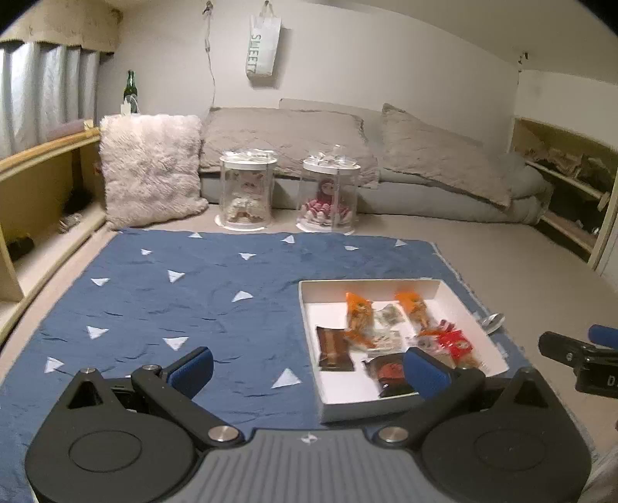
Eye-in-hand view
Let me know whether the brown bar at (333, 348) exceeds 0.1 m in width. no
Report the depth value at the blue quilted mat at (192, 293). 55.3 cm
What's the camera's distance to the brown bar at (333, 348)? 45.2 cm
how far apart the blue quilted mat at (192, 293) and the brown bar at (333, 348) 30.4 cm
